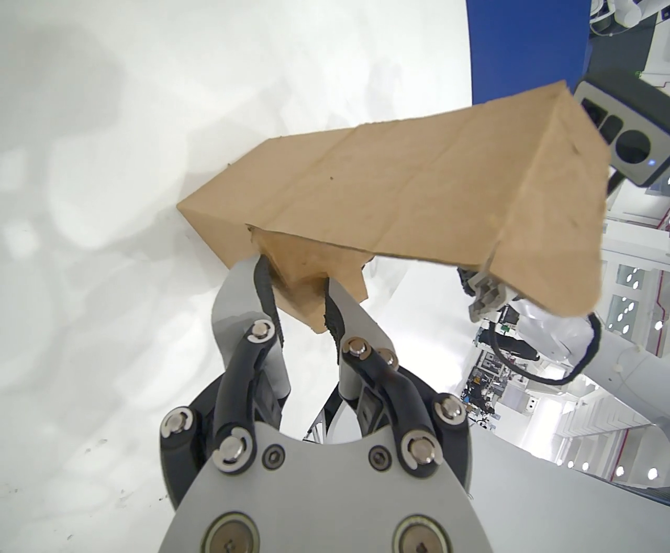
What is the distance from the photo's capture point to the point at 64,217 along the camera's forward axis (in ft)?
0.360

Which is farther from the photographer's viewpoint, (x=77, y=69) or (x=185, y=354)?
(x=185, y=354)

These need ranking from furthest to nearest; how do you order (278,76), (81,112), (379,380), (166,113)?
(278,76) > (166,113) > (81,112) > (379,380)

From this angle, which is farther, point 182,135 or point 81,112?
point 182,135

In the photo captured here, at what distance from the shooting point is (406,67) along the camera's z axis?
0.825 ft

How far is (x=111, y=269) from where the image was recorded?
130 mm

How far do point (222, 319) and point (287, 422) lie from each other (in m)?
0.255

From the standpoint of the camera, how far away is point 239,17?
134 mm

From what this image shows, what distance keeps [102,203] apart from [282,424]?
0.894ft

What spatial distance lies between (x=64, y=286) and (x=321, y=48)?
0.224m

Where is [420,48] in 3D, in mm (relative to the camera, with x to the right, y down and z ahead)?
(103, -256, 257)

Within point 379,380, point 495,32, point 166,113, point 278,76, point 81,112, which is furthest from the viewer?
point 495,32

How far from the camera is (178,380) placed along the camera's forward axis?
0.585 feet

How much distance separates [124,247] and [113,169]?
0.131 feet

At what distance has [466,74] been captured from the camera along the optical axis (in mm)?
349

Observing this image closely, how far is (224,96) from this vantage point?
144mm

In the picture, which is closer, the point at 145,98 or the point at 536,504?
the point at 145,98

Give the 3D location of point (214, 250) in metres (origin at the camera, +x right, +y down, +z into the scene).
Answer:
(-0.073, -0.021, 0.162)

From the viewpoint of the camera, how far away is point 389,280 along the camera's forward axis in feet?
1.230

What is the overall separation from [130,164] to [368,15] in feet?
0.743

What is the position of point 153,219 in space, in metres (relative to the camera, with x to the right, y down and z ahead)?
(-0.098, -0.036, 0.138)

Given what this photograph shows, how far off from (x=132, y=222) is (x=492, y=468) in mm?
511

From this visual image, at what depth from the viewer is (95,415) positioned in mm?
143
